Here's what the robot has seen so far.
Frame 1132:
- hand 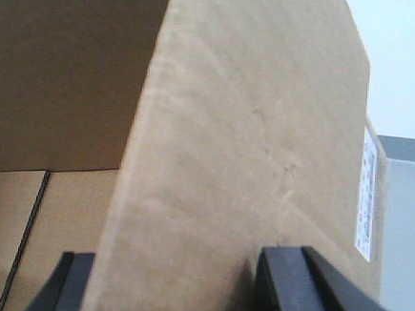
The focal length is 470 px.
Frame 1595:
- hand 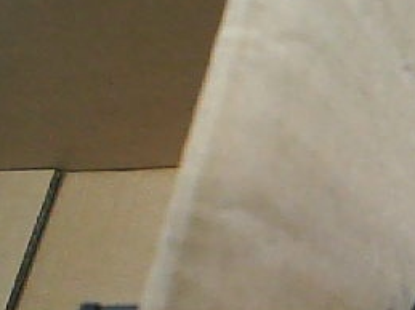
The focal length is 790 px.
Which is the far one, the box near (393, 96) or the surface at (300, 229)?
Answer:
The box near (393, 96)
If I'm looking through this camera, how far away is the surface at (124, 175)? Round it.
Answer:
41 cm
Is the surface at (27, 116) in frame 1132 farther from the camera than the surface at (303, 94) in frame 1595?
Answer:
Yep
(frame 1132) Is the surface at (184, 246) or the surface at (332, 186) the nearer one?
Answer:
The surface at (184, 246)
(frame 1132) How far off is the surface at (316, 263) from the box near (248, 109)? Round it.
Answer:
4 cm
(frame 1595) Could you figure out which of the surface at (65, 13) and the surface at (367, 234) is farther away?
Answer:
The surface at (65, 13)
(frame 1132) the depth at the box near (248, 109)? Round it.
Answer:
11 cm
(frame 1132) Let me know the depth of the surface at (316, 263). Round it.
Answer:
10 cm
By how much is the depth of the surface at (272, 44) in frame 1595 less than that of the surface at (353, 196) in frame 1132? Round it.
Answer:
11 cm
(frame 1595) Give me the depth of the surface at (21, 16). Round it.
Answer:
30 cm
